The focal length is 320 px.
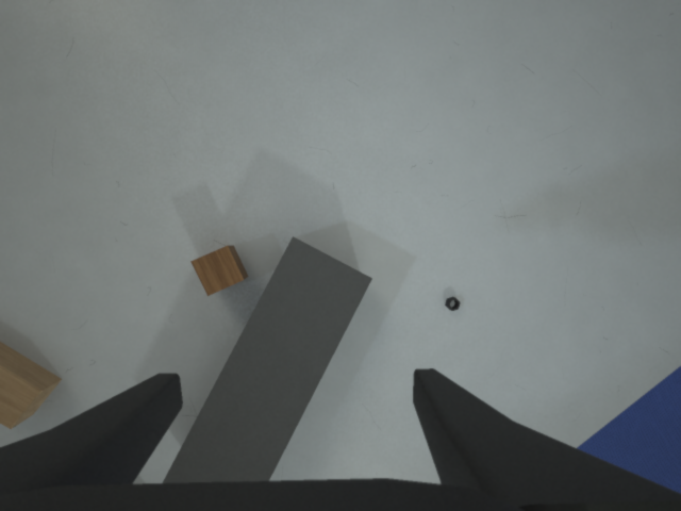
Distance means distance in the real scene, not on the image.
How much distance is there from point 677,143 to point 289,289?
369 millimetres

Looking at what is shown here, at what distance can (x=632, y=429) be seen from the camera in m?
1.203

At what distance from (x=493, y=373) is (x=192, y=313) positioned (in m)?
0.242

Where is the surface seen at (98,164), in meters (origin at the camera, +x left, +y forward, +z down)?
(0.161, 0.212, -0.061)

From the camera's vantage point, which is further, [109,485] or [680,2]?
[680,2]

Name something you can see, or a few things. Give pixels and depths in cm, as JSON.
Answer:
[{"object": "cube", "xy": [219, 269], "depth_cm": 20.3}, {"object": "block", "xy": [271, 369], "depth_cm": 20.0}, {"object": "nut", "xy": [455, 303], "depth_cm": 25.4}]

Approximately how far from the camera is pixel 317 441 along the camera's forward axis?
24.1 centimetres

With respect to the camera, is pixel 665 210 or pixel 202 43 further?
pixel 665 210

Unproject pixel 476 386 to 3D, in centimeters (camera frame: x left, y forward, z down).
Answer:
(-11.2, 26.2, 10.8)

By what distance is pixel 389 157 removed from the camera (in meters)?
0.244

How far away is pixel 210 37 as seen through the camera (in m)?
0.221

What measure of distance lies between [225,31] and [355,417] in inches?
11.74

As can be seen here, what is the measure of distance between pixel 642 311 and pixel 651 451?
1.491 metres

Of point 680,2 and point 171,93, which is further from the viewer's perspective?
point 680,2

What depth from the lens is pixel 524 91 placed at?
261 mm

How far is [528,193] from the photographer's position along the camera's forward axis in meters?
0.265

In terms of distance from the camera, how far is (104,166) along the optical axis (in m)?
0.212

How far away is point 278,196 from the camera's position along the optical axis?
0.231 metres
